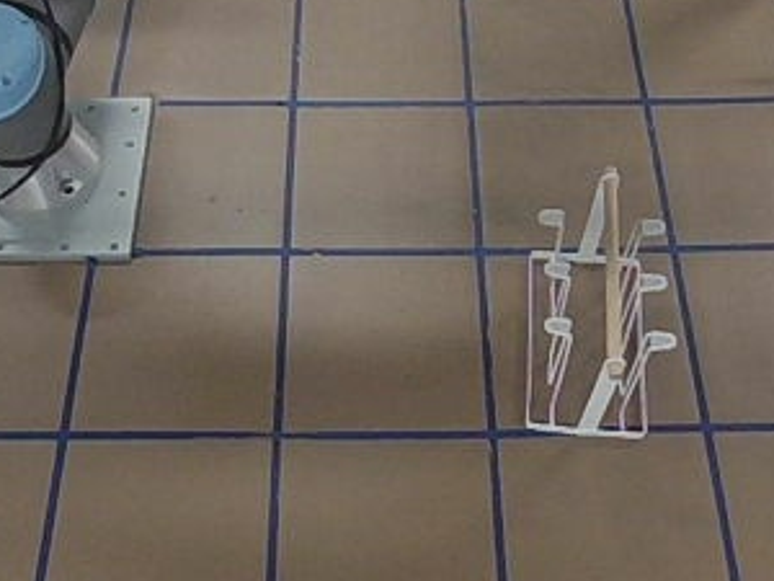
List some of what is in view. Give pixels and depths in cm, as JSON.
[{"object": "white wire cup rack", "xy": [581, 347], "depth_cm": 111.0}]
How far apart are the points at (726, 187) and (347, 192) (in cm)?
48.8
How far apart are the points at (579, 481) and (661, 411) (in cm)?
13.0
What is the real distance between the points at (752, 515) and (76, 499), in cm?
72.4
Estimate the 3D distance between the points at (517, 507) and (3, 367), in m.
0.607
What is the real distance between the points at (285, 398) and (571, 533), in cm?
34.7
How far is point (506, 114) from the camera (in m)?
1.288
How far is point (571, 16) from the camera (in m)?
1.381
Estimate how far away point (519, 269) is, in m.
1.167
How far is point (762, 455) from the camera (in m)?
1.046
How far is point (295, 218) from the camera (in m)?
1.209
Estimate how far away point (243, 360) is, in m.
1.110
